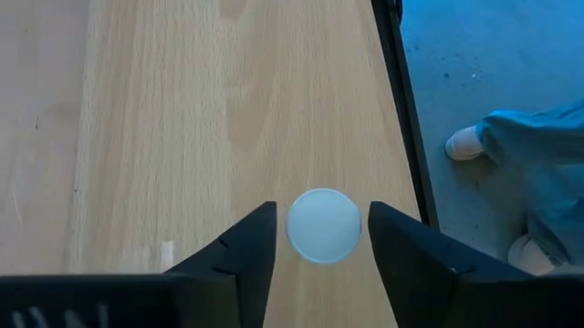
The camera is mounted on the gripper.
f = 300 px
The distance from the camera to the spot at pixel (166,41) is twenty centimetres.
From the white-capped bottle at (323,226) to the shelf at (228,100) it is twelve centimetres.
The white-capped bottle at (323,226) appears at a camera distance of ten centimetres.
The spot at pixel (362,294) appears at a camera distance of sixteen centimetres.
Measured point to point, the spot at pixel (543,117) and the spot at pixel (516,25) are seventy-four centimetres apart.
The distance from the camera to the shelf at (228,100) is nineteen centimetres.
The z-distance from the camera to the spot at pixel (7,251) is twenty-one centimetres.
